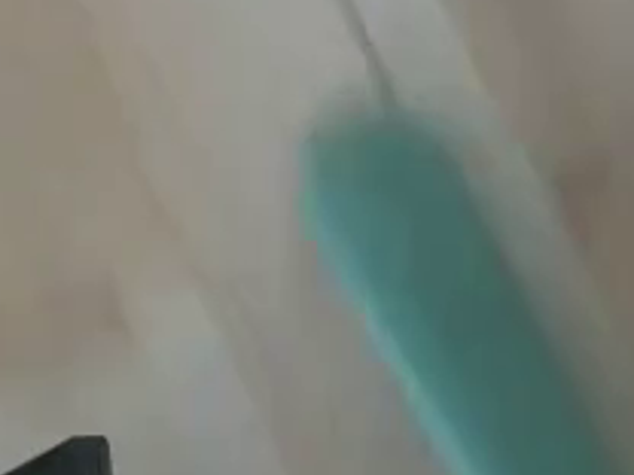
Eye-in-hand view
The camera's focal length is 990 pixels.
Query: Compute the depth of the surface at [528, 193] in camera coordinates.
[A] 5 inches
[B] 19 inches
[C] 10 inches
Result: A
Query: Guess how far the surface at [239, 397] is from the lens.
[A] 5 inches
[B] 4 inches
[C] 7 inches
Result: A
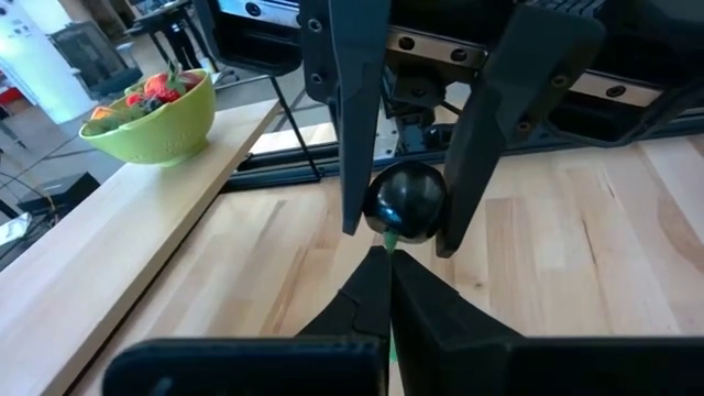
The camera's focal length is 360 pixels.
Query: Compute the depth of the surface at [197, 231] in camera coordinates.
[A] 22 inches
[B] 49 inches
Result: A
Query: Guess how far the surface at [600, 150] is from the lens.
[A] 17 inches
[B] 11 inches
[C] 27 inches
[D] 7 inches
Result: A
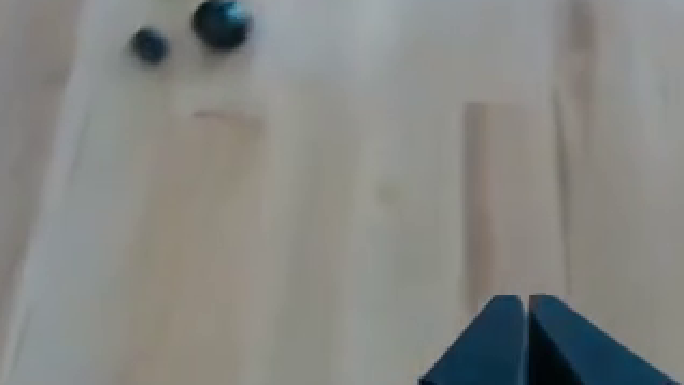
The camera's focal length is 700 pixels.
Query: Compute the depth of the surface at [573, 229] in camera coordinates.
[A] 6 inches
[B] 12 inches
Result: B
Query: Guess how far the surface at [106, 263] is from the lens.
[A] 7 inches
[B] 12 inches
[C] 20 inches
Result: B
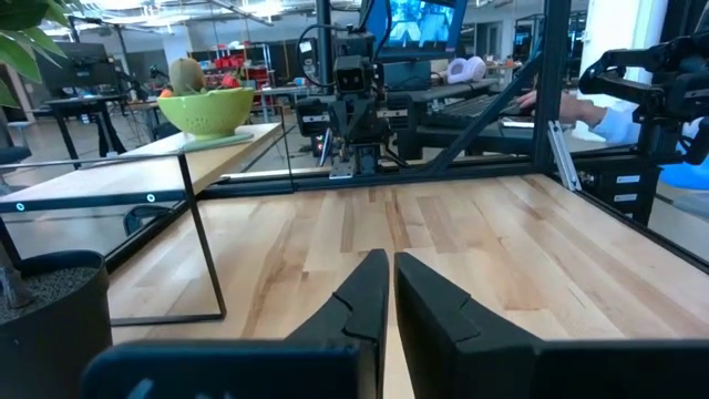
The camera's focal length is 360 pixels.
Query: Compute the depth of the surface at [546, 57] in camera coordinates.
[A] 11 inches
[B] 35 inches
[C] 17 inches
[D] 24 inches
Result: D
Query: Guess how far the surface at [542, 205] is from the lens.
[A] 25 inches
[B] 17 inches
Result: B
